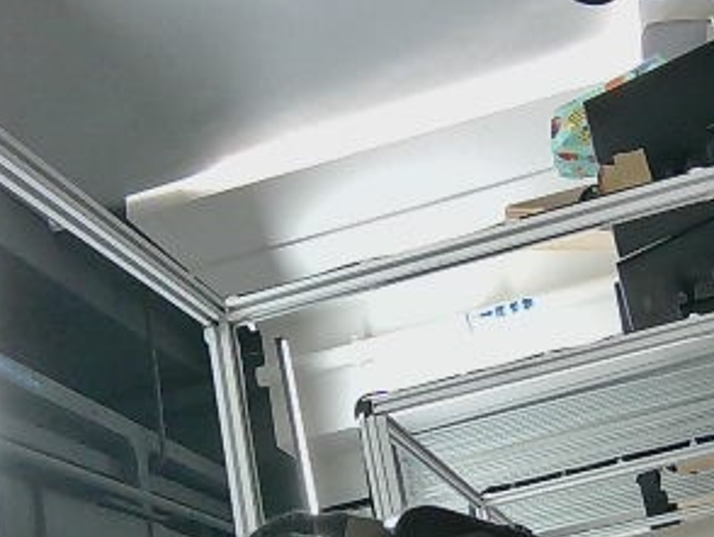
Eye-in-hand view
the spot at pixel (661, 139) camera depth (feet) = 7.4
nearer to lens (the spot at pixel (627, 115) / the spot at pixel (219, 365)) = spot at pixel (219, 365)
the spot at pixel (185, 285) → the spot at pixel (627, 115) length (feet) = 3.6
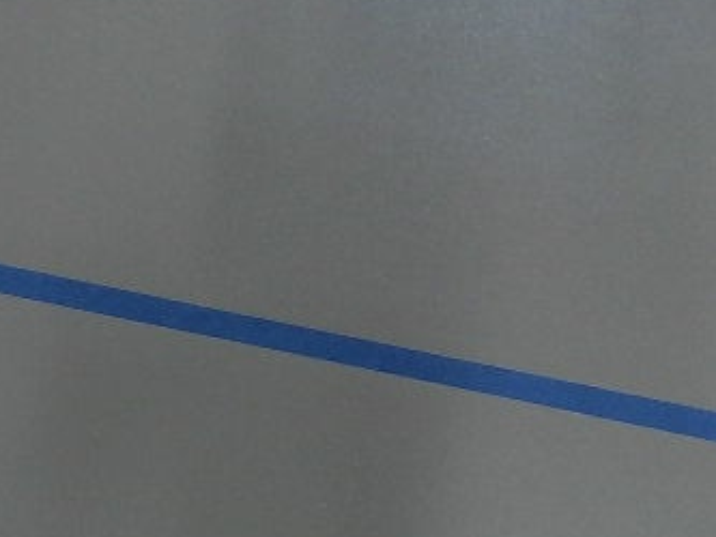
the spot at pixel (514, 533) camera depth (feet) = 1.1
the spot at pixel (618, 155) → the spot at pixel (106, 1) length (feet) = 0.6
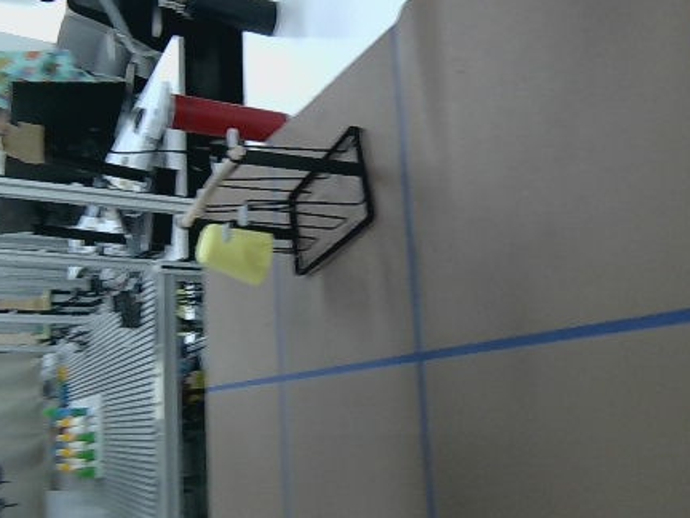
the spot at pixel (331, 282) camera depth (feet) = 3.3
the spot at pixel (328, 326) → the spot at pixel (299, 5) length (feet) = 2.3
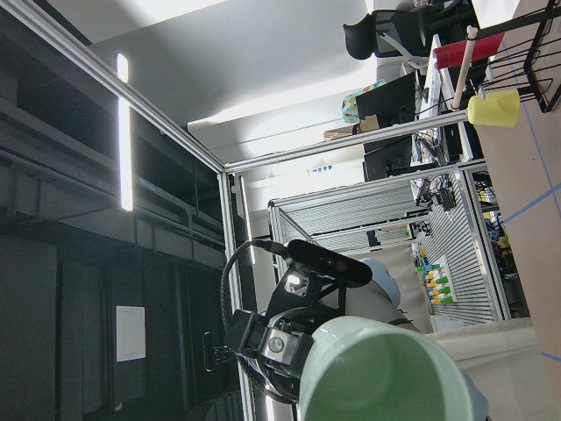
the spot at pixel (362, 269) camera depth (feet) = 1.3
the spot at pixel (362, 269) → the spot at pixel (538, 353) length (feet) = 5.4
